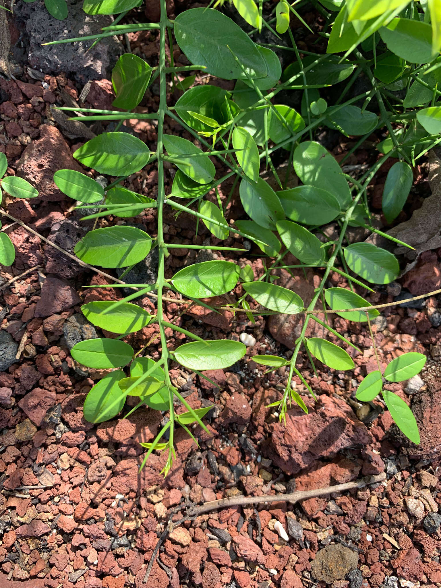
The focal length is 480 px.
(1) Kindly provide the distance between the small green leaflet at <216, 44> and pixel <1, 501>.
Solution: 298 mm.
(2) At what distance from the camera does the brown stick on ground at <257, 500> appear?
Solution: 318 mm.
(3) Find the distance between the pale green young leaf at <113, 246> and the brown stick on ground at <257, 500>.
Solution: 193 mm.
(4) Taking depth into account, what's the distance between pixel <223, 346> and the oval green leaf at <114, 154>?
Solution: 119 mm.
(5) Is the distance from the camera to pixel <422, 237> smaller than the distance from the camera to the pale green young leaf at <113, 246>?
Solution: Nope.
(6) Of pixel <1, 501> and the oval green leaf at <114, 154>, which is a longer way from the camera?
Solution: Pixel <1, 501>.
